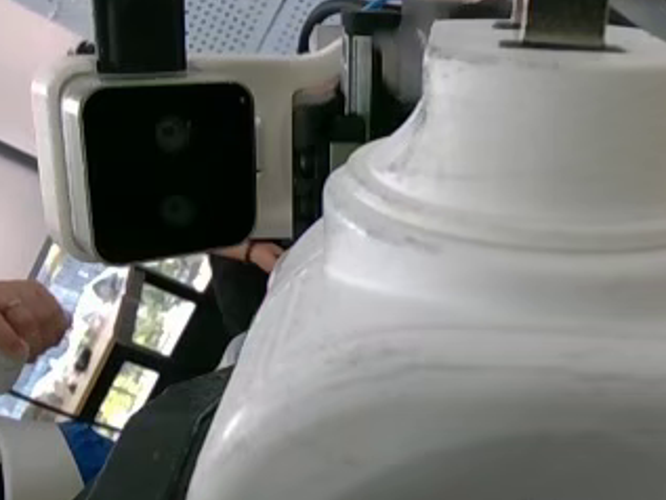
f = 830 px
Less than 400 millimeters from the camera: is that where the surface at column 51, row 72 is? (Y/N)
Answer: Y
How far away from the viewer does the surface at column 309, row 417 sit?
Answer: 58 millimeters
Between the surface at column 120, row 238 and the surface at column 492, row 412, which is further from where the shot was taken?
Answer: the surface at column 120, row 238
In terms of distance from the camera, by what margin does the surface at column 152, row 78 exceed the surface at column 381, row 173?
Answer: 123 millimeters
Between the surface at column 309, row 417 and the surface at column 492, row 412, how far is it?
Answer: 13 millimeters
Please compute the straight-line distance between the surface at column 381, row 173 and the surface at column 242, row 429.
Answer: 24 millimeters
